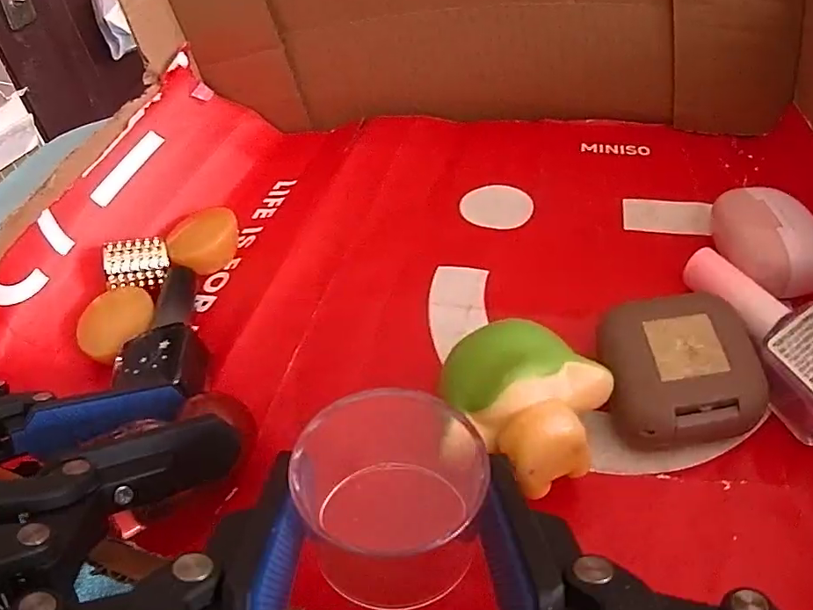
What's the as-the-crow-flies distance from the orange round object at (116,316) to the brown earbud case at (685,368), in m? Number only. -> 0.210
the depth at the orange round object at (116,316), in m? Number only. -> 0.205
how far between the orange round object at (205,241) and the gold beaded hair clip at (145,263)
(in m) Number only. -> 0.029
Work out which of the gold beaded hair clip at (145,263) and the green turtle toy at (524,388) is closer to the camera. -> green turtle toy
